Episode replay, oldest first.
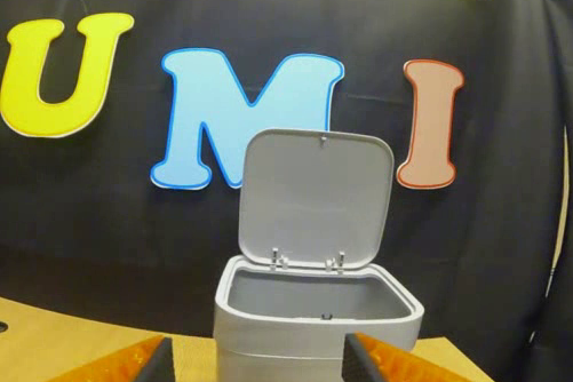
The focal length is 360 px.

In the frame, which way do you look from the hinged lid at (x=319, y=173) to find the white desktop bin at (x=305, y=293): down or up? Down.
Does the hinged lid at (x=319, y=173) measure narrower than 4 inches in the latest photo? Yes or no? No.
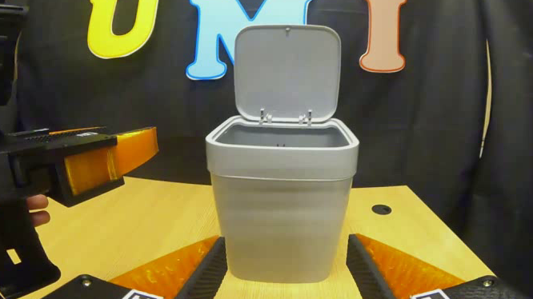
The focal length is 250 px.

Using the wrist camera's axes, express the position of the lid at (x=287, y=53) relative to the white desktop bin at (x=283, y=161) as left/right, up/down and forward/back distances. 0.2 inches right, then 7.4 inches up, then 5.2 inches forward.
